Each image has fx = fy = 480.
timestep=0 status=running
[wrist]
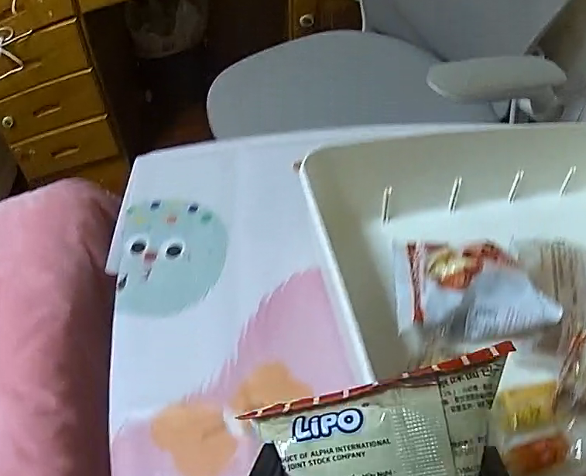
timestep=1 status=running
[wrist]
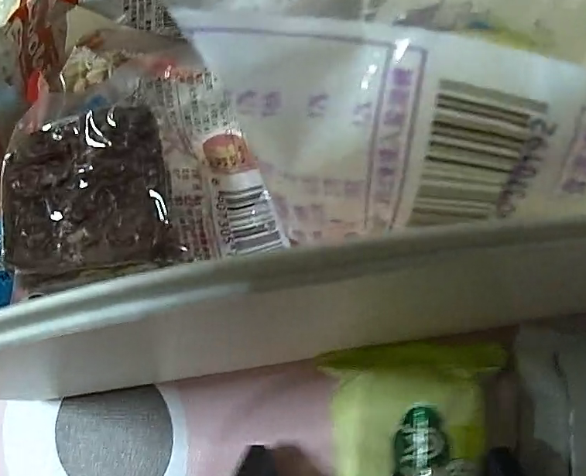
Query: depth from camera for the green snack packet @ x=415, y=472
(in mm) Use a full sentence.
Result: The scene depth at the green snack packet @ x=415, y=472 is 96 mm.
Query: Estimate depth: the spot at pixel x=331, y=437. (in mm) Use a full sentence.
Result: The spot at pixel x=331, y=437 is at a depth of 114 mm.
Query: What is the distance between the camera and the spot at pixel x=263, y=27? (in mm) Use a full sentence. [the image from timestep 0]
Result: The distance between the lens and the spot at pixel x=263, y=27 is 1446 mm.
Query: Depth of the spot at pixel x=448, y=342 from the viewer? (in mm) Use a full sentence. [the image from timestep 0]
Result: The picture puts the spot at pixel x=448, y=342 at a depth of 291 mm.
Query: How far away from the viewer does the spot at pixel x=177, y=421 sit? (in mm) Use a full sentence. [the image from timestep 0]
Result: Judging by eye, the spot at pixel x=177, y=421 is 296 mm from the camera.
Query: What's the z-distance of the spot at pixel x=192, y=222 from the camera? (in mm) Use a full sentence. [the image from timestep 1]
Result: The camera is separated from the spot at pixel x=192, y=222 by 131 mm.
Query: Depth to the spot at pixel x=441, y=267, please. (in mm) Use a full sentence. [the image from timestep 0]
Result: The spot at pixel x=441, y=267 lies at roughly 287 mm from the camera.
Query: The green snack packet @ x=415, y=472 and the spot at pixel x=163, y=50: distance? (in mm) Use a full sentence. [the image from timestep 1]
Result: Taking depth into account, the green snack packet @ x=415, y=472 and the spot at pixel x=163, y=50 are 156 mm apart.
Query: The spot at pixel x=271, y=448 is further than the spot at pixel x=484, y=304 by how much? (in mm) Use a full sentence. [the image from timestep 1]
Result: From the camera, the spot at pixel x=271, y=448 is more distant than the spot at pixel x=484, y=304 by 20 mm.
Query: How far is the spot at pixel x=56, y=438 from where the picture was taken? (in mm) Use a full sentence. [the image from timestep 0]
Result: The range from the camera to the spot at pixel x=56, y=438 is 432 mm.
